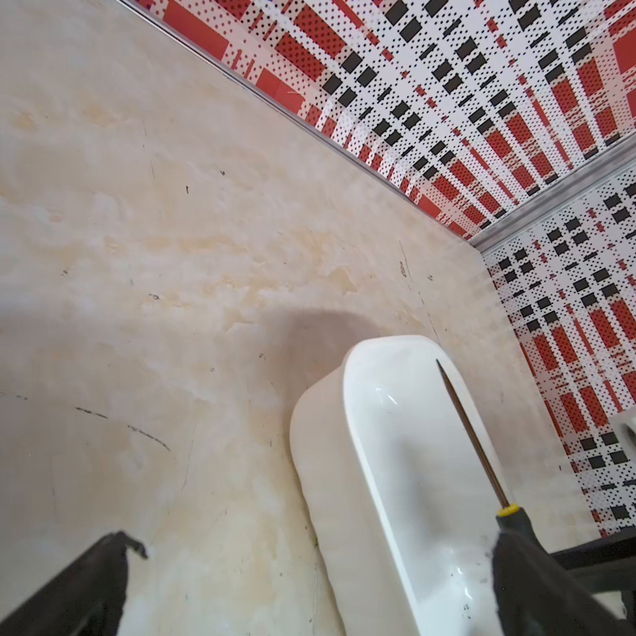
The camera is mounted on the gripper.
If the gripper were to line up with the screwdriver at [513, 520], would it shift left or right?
Right.

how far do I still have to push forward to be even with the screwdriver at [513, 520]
0.094 m.

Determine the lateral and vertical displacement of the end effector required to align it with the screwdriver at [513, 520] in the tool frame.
0.126 m to the right / 0.104 m down.

